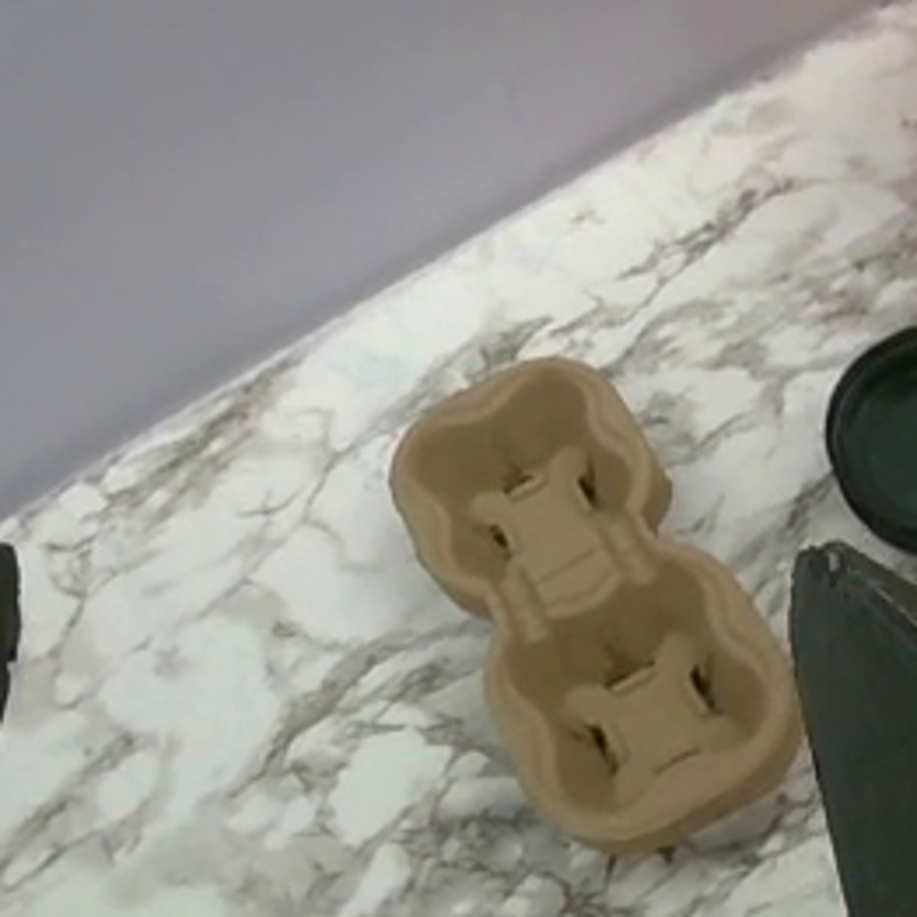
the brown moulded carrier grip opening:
0.090 meters
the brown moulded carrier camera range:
0.550 meters
